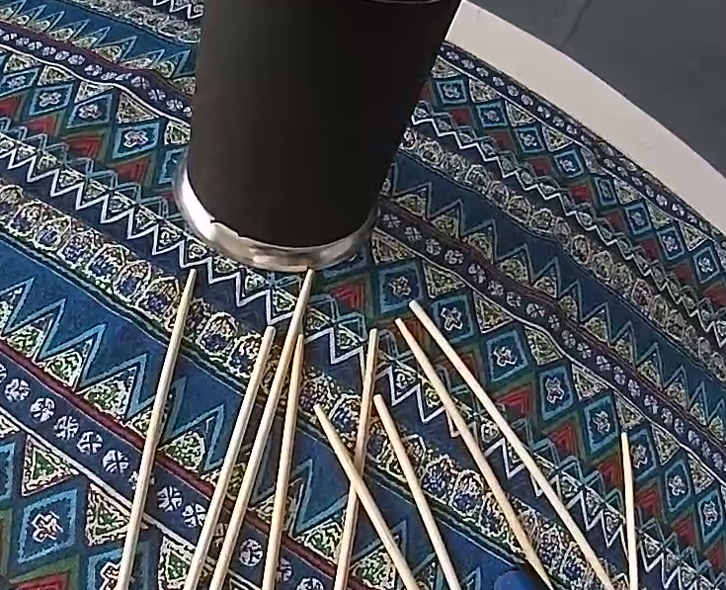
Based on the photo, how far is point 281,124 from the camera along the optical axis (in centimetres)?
25.8

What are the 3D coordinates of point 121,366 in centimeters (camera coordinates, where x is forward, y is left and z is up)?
(27.2, 11.4, -3.2)

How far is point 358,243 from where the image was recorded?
13.79 inches

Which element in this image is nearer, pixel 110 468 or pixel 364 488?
pixel 110 468

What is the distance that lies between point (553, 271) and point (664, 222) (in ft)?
0.561

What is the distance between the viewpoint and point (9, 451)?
0.760 ft

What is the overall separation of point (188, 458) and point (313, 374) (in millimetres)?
77

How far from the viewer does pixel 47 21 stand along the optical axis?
1.329ft

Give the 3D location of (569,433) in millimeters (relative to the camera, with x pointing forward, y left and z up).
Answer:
(333, -122, -75)

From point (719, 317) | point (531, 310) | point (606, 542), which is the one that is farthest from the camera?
point (719, 317)

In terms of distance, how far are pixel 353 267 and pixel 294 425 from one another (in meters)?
0.105

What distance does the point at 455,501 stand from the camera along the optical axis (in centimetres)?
28.8

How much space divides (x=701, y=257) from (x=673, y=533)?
24.9cm

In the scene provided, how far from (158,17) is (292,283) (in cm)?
27.1

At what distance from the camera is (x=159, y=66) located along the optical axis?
389 millimetres

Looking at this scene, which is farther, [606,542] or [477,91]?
[477,91]

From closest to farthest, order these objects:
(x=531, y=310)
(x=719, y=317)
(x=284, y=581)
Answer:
(x=284, y=581) < (x=531, y=310) < (x=719, y=317)

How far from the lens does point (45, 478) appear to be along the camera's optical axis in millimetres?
232

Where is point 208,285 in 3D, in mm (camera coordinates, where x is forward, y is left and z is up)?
(309, 79, 6)

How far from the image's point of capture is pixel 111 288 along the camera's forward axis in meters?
0.292

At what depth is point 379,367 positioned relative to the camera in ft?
1.036

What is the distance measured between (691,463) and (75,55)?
0.508 m

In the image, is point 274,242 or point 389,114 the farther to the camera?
point 274,242
